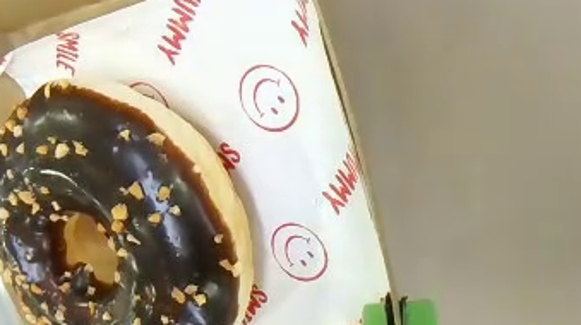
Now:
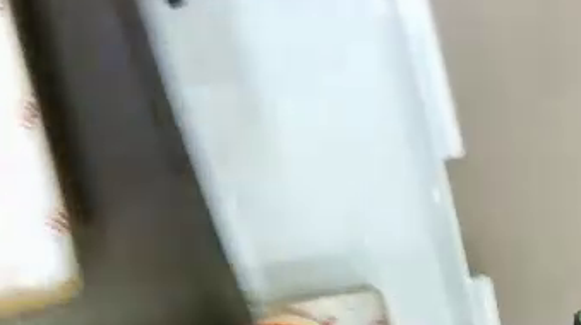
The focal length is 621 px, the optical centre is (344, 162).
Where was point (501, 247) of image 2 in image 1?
[379, 191]
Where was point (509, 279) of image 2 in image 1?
[386, 229]
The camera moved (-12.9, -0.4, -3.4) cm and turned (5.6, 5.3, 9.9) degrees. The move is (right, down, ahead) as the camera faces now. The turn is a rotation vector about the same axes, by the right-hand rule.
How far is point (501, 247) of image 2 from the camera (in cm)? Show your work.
Match in image 1: (379, 191)
Lens distortion: small
Without the rotation = (379, 191) rotated by (-5.6, -5.3, -9.9) degrees = (332, 250)
Disparity in x = 332 - 501 = -169 px
Pixels from centre = 332 - 344 = -12 px
Depth = (focal length × move right - pixels from centre × move ahead) / disparity = (621 × (-12.9) - (-12) × (-3.4)) / (-169) = (-8010.9 - 40.8) / (-169) = -8051.7 / (-169) = 47.6 cm
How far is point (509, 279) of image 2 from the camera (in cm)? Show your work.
Match in image 1: (386, 229)
Lens distortion: too large to triangulate
Depth ≈ 47.4 cm
